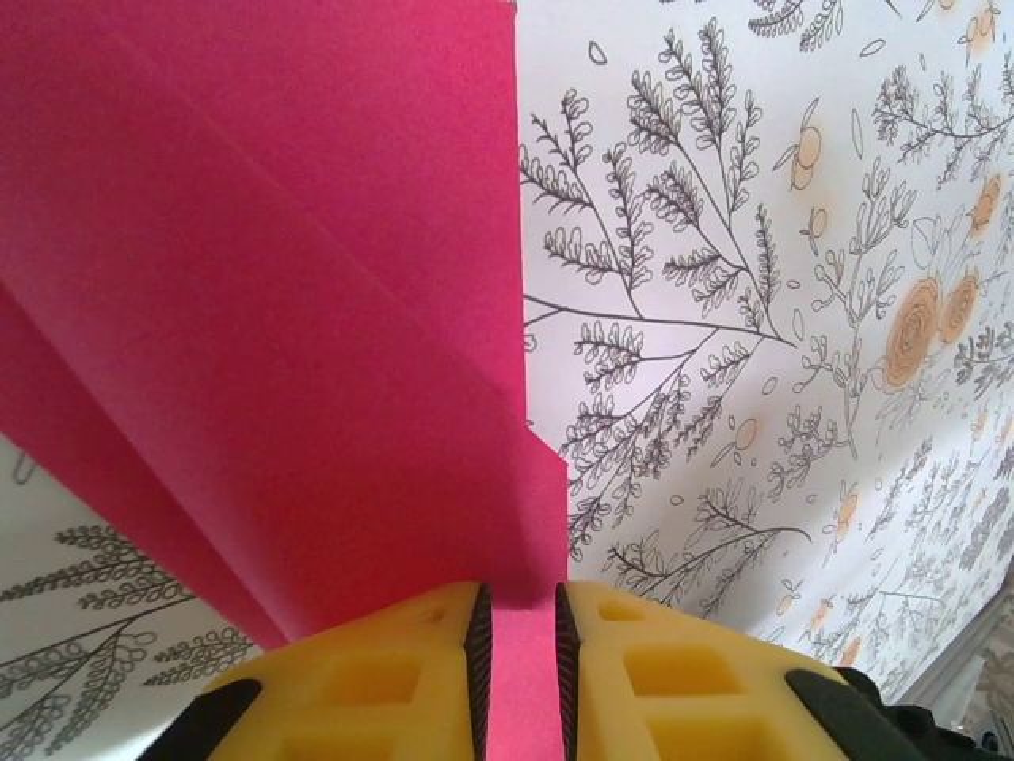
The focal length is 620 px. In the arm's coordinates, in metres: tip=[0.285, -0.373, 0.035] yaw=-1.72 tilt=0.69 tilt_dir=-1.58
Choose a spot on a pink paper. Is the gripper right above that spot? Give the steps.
Pink paper: at (374, 107)
Where the gripper would land: (508, 594)
Error right in the image ≈ -0.014 m
Error up in the image ≈ 0.070 m
Image right, in the arm's axes = (cos(yaw), sin(yaw)) = (cos(-1.72), sin(-1.72)) = (-0.149, -0.989)
Image up, in the arm's axes = (-sin(yaw), cos(yaw)) = (0.989, -0.149)
Move = error right × image right + error up × image up = -0.014 × (-0.149, -0.989) + 0.070 × (0.989, -0.149) = (0.071, 0.003) m
Target = tip + move = (0.285, -0.373) + (0.071, 0.003) = (0.356, -0.370) m
Distance to move = √(0.071² + 0.003²) = 0.071 m
Lined up (within 0.02 m)? 0.071 ≥ 0.02, so no
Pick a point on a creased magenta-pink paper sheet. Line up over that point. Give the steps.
Creased magenta-pink paper sheet: at (354, 468)
Where the gripper would land: (508, 594)
Error right in the image ≈ -0.021 m
Error up in the image ≈ 0.028 m
Image right, in the arm's axes = (cos(yaw), sin(yaw)) = (cos(-1.72), sin(-1.72)) = (-0.149, -0.989)
Image up, in the arm's axes = (-sin(yaw), cos(yaw)) = (0.989, -0.149)
Move = error right × image right + error up × image up = -0.021 × (-0.149, -0.989) + 0.028 × (0.989, -0.149) = (0.031, 0.017) m
Target = tip + move = (0.285, -0.373) + (0.031, 0.017) = (0.316, -0.356) m
Distance to move = √(0.031² + 0.017²) = 0.035 m
Lined up to begin with (within 0.02 m)? 0.035 ≥ 0.02, so no
